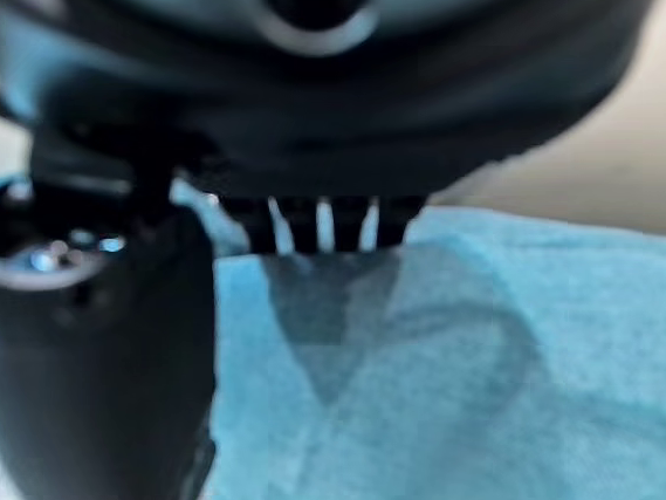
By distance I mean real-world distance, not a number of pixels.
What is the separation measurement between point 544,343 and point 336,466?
6.9 cm

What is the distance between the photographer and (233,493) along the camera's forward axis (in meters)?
0.099

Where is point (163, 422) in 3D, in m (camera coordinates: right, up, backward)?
(-0.035, -0.036, -0.073)

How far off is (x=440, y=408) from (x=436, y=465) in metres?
0.014

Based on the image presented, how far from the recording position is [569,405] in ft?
0.302

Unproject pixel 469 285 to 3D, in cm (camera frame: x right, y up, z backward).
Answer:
(4.2, -1.1, -10.7)

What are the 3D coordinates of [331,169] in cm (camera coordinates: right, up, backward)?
(0.0, 1.5, -6.8)

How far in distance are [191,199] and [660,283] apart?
153 mm

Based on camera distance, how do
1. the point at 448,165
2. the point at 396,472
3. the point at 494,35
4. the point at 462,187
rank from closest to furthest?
the point at 494,35, the point at 448,165, the point at 396,472, the point at 462,187

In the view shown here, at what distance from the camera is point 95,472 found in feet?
0.223

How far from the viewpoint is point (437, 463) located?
8.9cm

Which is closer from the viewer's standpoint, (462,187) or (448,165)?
(448,165)

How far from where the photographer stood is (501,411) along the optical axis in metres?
0.091

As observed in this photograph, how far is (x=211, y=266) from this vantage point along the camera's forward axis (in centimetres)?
7.7

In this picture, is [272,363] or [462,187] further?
[462,187]

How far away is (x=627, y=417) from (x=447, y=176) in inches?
3.46

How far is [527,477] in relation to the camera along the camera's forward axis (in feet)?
0.277

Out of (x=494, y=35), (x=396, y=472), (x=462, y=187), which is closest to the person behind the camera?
(x=494, y=35)

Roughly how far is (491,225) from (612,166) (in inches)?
2.55

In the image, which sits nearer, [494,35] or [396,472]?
[494,35]

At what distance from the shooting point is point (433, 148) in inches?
2.42

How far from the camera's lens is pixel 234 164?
2.58 inches
